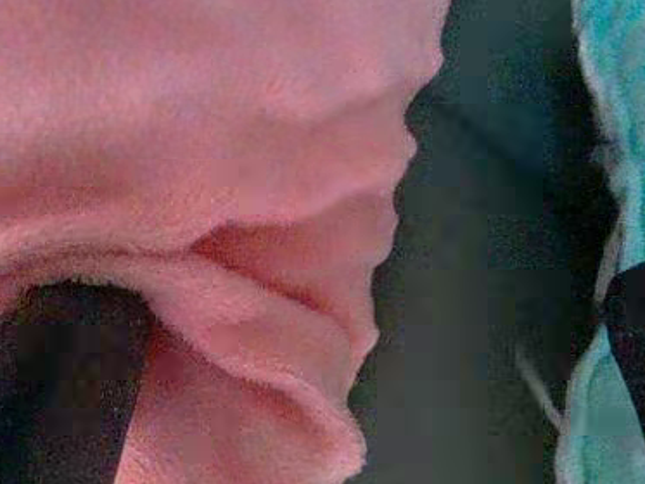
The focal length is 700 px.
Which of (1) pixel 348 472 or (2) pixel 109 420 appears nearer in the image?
(2) pixel 109 420

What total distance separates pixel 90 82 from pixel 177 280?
2.7 centimetres

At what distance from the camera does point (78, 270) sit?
0.280 ft

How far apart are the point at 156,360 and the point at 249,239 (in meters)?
0.022

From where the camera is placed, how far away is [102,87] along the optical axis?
0.275 ft

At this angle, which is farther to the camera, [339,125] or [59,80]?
[339,125]

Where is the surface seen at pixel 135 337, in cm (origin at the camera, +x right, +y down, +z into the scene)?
(-2.4, 1.2, 8.8)

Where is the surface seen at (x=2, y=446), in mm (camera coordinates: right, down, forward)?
(-29, 19, 63)

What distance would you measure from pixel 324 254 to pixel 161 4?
0.163ft

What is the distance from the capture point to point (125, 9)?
3.30 inches

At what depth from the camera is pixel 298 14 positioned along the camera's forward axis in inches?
4.45

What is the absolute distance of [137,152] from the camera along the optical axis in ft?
0.287

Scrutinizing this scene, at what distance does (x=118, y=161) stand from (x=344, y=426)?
5.4 centimetres

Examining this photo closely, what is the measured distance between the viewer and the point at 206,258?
9.8 centimetres

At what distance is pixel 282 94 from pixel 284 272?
2.8cm

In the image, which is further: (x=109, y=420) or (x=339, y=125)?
(x=339, y=125)

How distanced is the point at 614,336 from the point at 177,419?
2.56 inches

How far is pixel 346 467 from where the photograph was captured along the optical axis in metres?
0.112

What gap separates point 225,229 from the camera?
10.1 centimetres

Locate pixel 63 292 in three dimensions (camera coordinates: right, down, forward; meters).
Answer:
(-0.030, 0.006, 0.082)

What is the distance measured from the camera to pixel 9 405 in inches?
2.61
